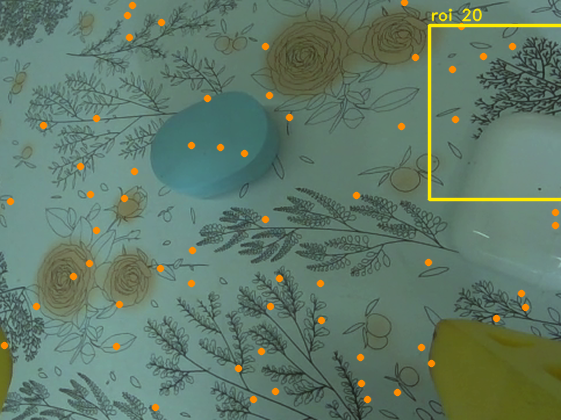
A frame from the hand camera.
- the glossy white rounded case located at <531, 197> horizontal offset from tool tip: 4.2 in to the right
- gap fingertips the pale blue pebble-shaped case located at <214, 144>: 4.7 in
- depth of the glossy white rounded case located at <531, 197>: 5.9 in
